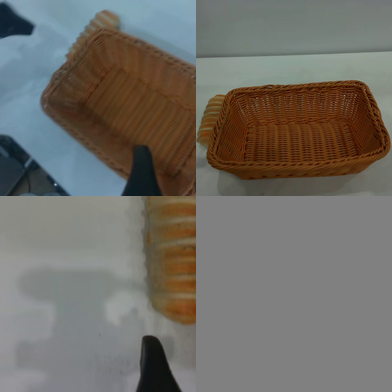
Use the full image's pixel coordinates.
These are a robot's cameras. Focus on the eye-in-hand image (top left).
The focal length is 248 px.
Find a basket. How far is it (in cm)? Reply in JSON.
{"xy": [139, 106], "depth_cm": 47.2}
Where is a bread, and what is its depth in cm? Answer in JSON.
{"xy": [98, 23], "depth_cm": 52.3}
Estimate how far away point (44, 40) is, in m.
0.581
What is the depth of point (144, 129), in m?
0.457
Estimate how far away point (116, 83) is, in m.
0.497
